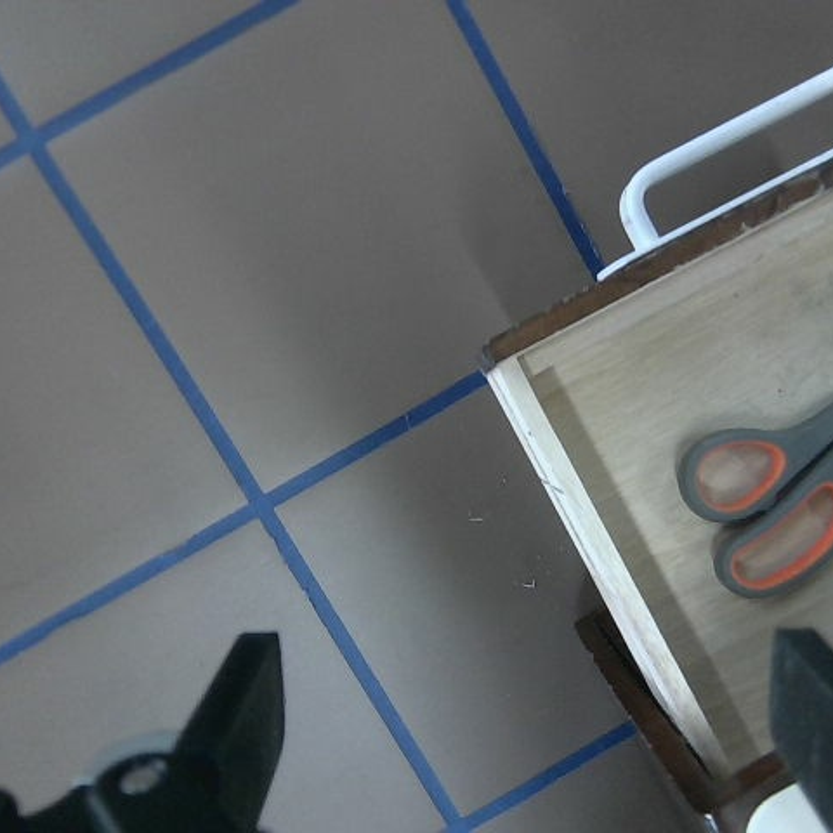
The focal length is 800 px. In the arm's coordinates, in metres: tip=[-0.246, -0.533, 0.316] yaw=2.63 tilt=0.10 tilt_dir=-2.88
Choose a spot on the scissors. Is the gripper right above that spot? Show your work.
Scissors: at (734, 472)
Spot straight below the gripper: (441, 499)
Error right in the image ≈ 0.123 m
Error up in the image ≈ 0.026 m
Image right, in the arm's axes = (cos(yaw), sin(yaw)) = (cos(2.63), sin(2.63)) = (-0.872, 0.490)
Image up, in the arm's axes = (-sin(yaw), cos(yaw)) = (-0.490, -0.872)
Move = error right × image right + error up × image up = 0.123 × (-0.872, 0.490) + 0.026 × (-0.490, -0.872) = (-0.120, 0.038) m
New position = tip + move = (-0.246, -0.533) + (-0.120, 0.038) = (-0.366, -0.495) m
Distance to move = √((-0.120)² + 0.038²) = 0.126 m
Lined up (within 0.02 m)? 0.126 ≥ 0.02, so no
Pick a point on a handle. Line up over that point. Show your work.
Handle: at (773, 556)
Spot straight below the gripper: (441, 499)
Error right in the image ≈ 0.142 m
Error up in the image ≈ -0.012 m
Image right, in the arm's axes = (cos(yaw), sin(yaw)) = (cos(2.63), sin(2.63)) = (-0.872, 0.490)
Image up, in the arm's axes = (-sin(yaw), cos(yaw)) = (-0.490, -0.872)
Move = error right × image right + error up × image up = 0.142 × (-0.872, 0.490) + (-0.012) × (-0.490, -0.872) = (-0.118, 0.080) m
New position = tip + move = (-0.246, -0.533) + (-0.118, 0.080) = (-0.364, -0.453) m
Distance to move = √((-0.118)² + 0.080²) = 0.143 m
Lined up before moving (within 0.02 m)? 0.143 ≥ 0.02, so no
